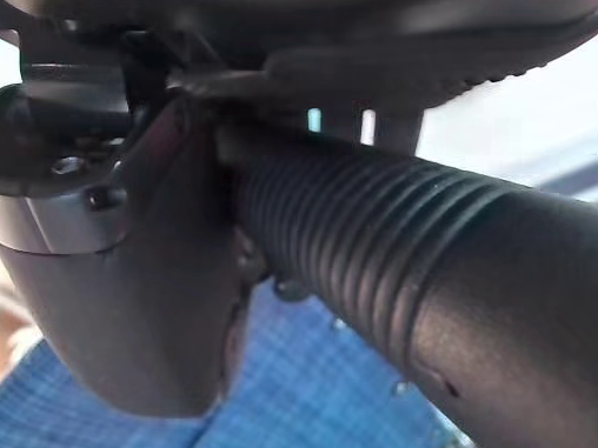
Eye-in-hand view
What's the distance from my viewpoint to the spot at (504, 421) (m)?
~0.045 m
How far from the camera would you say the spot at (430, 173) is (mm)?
~60 mm
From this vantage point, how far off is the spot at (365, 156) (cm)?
~6.7 cm
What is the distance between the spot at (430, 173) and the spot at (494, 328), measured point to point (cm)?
~2.7 cm
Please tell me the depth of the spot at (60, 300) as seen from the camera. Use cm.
~6.1 cm
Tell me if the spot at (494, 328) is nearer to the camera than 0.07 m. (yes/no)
yes
